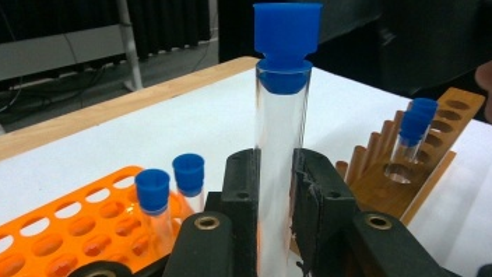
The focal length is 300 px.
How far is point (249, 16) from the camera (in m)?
1.30
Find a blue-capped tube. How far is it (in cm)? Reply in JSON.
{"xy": [285, 21], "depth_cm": 5.9}
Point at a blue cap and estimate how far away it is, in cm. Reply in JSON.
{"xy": [189, 161], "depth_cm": 15.8}
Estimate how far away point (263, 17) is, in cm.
6.0
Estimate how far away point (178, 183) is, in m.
0.16
